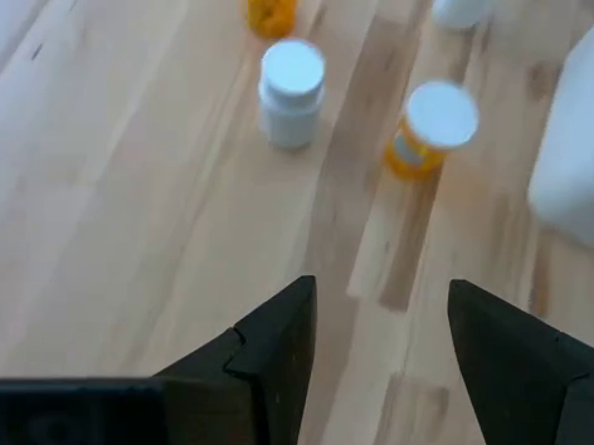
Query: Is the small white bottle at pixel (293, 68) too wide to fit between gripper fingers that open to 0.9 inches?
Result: Yes
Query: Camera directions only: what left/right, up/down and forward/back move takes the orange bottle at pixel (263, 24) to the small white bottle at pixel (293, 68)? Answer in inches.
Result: 1.3 right, then 2.4 down, then 2.8 back
